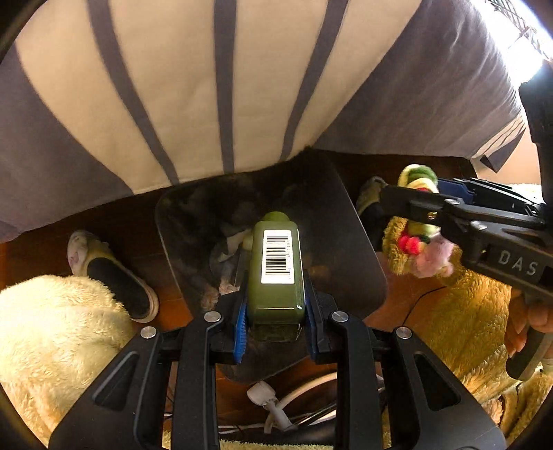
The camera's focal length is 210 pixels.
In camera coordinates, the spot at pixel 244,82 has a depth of 4 inches.
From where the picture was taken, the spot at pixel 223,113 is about 5 inches away.
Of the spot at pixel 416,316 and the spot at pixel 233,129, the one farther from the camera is the spot at pixel 416,316.
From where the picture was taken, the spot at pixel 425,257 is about 4 inches away.
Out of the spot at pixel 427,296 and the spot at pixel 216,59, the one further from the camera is the spot at pixel 427,296.
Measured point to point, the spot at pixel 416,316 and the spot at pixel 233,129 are 25 inches apart.
